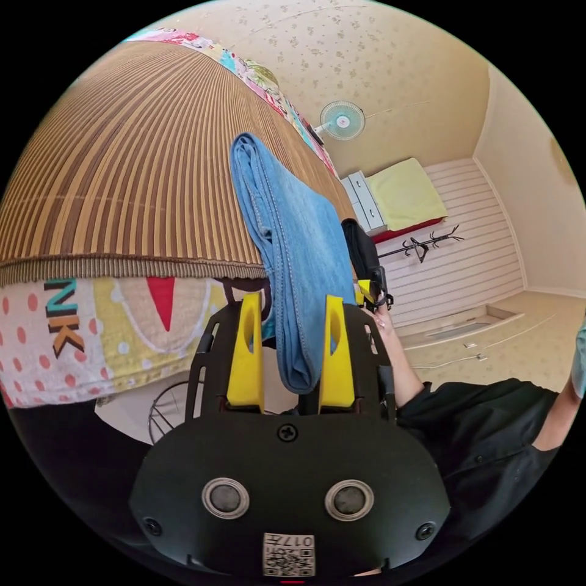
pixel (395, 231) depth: 229.3 centimetres.
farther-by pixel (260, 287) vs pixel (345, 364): 12.5 centimetres.
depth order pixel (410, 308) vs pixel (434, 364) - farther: Pixel (410, 308).
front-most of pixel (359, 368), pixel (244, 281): Pixel (359, 368).
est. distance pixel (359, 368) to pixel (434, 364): 186.3 centimetres.
